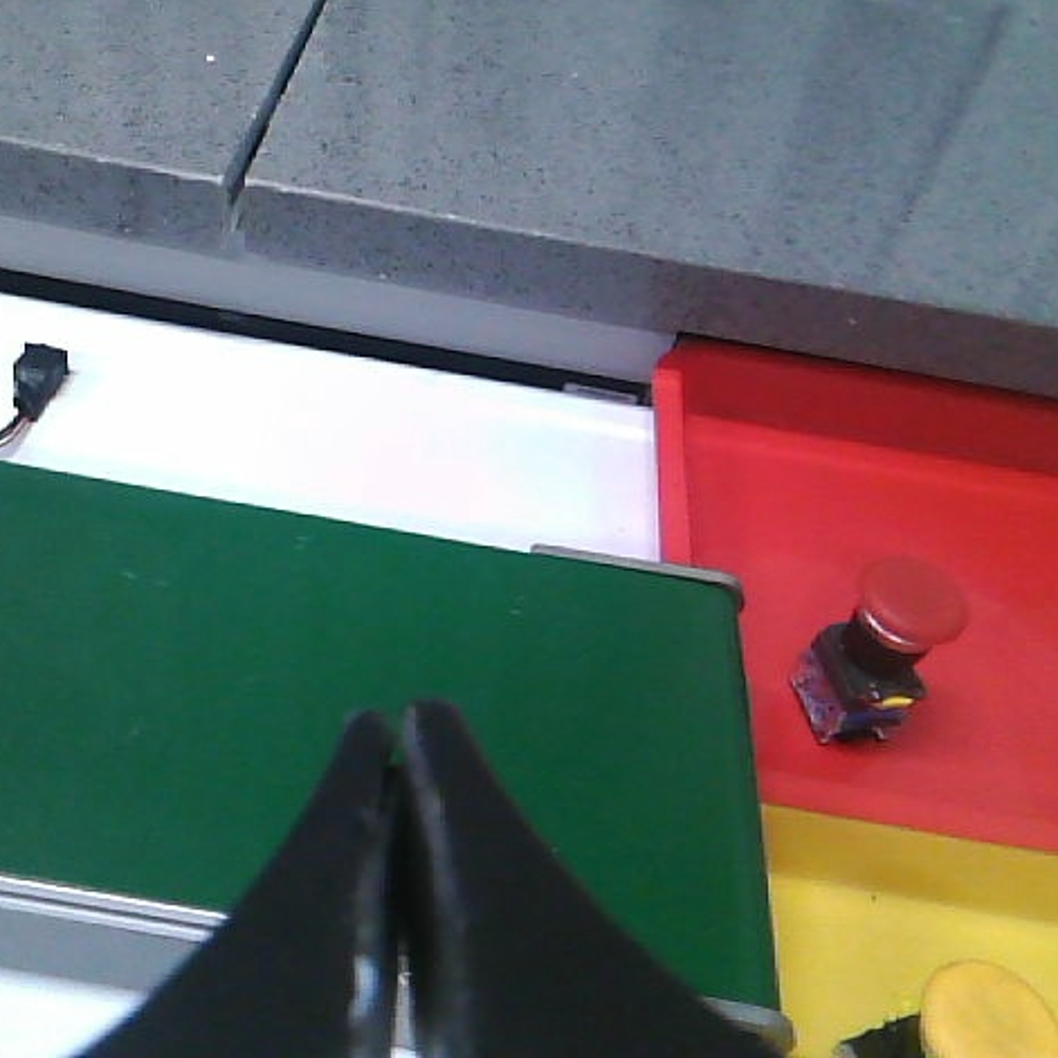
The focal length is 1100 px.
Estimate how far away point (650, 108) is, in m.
0.595
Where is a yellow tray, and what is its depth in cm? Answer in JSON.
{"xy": [879, 906], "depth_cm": 39.6}
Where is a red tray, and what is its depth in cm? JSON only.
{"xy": [805, 468], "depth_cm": 55.4}
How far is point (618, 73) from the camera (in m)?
0.621
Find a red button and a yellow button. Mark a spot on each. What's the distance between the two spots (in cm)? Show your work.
Red button: pixel (915, 598), depth ≈ 39.8 cm
Yellow button: pixel (984, 1011), depth ≈ 29.7 cm
Offset across the image ≈ 10.5 cm
Depth offset = 39.8 - 29.7 = 10.1 cm
Straight-line distance = √(offset across the image² + depth offset²) = √(10.5² + 10.1²) = 14.6 cm
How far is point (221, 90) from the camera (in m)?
0.555
